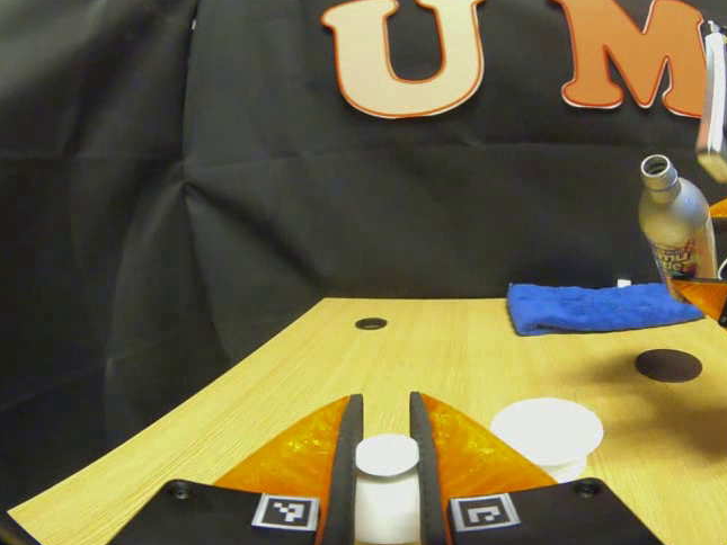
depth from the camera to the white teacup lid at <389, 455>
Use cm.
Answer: ~10.0 cm.
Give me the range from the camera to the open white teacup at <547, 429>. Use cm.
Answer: ~21.0 cm.
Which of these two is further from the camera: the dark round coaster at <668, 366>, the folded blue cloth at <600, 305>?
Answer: The folded blue cloth.
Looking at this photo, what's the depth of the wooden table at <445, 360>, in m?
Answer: ~0.463 m.
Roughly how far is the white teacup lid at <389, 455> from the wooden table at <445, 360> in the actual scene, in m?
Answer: ~0.383 m.
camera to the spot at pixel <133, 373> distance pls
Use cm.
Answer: ~51.8 cm.
